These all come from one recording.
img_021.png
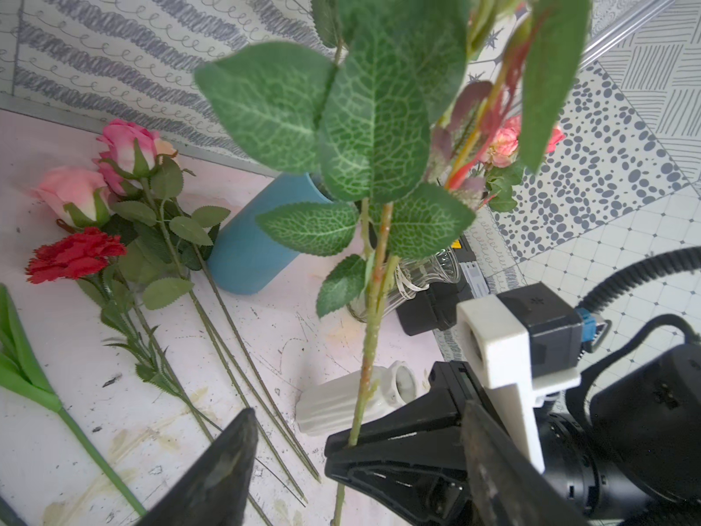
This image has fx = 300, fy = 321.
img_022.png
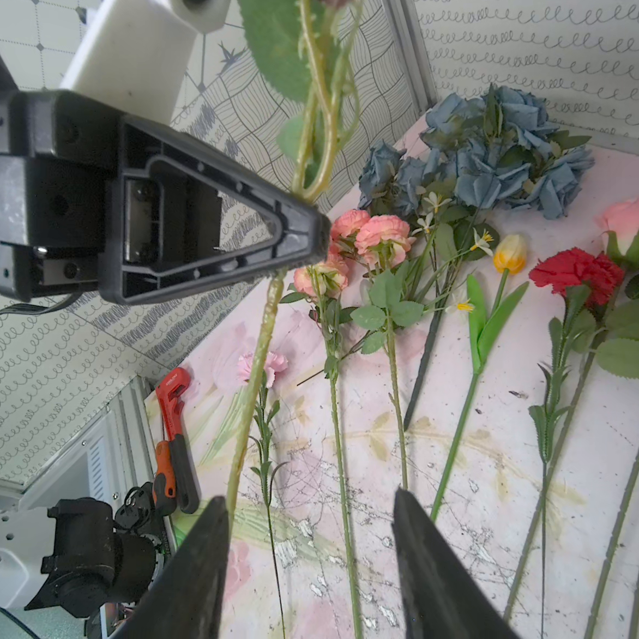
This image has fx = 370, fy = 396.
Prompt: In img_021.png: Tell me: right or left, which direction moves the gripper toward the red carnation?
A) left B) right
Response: A

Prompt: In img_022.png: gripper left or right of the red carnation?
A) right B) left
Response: B

